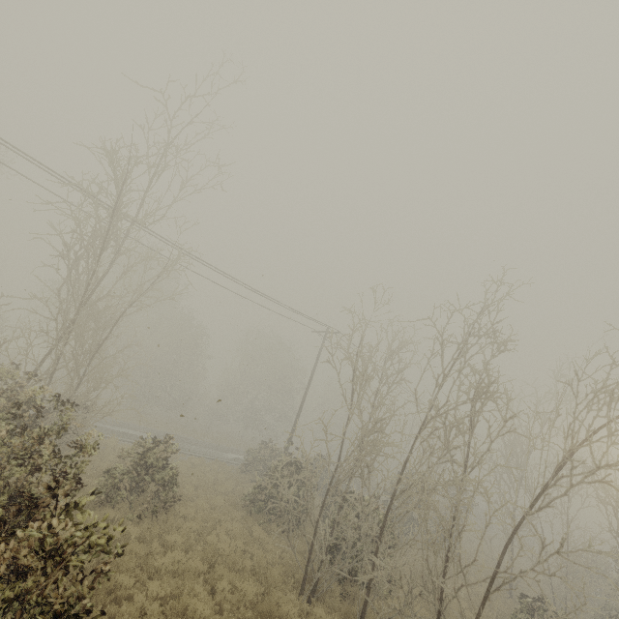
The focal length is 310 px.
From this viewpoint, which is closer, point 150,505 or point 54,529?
point 54,529

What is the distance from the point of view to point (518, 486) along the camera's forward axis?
19.2 meters

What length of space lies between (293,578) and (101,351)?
42.6 feet

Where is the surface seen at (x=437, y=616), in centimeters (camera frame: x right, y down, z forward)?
(313, 750, 755)

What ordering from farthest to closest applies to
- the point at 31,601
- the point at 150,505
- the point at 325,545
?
the point at 150,505, the point at 325,545, the point at 31,601

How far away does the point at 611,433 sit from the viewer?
22.5ft

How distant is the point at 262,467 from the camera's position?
23.4m

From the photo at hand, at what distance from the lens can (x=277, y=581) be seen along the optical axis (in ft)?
32.4

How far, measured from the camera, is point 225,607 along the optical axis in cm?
812

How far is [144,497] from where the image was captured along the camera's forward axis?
42.8ft

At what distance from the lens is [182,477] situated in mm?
16656

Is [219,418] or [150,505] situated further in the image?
[219,418]

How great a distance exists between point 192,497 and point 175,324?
24.5 m

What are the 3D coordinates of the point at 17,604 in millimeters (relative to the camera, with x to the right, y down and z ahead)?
(-4751, 4799, 5043)

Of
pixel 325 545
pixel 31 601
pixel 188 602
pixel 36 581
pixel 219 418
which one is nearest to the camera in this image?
pixel 36 581

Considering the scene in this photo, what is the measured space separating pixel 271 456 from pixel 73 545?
21.0 meters

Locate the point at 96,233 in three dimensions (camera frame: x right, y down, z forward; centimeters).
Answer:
(-863, -307, 1253)

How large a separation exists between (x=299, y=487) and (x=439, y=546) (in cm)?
911

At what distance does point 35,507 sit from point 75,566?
121cm

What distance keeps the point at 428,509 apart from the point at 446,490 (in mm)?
680

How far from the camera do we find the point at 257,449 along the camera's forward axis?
24188 mm

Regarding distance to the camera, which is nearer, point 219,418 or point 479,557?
point 479,557
